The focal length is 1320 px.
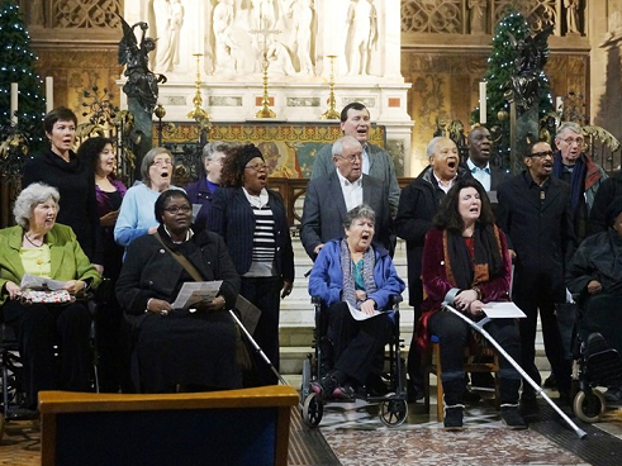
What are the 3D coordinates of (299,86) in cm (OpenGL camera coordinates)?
(-14, 180, -1625)

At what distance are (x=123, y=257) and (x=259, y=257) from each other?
0.76m

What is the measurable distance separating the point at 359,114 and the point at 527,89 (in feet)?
16.5

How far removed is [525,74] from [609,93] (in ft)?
23.2

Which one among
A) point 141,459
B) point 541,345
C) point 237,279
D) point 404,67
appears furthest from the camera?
point 404,67

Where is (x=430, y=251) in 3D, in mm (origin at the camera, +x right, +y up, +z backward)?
(667, -103, -7373)

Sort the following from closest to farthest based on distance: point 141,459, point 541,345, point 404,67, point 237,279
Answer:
point 141,459 → point 237,279 → point 541,345 → point 404,67

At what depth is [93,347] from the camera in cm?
685

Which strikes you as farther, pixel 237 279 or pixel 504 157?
pixel 504 157

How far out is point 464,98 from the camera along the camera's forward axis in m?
19.3

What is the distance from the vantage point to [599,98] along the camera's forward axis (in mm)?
19540

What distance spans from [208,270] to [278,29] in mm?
9964

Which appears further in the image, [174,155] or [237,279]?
[174,155]

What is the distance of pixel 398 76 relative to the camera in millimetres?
16515

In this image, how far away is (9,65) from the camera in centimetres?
1683

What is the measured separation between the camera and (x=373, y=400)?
23.1 feet

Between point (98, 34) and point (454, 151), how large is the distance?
39.3 feet

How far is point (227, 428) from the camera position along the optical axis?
300 cm

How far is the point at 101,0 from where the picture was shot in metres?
19.1

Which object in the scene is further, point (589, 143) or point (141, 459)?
point (589, 143)

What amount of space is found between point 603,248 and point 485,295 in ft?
2.40

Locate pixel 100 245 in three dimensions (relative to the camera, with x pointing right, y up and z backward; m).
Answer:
(-1.19, -0.07, -7.49)

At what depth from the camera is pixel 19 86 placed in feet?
55.5
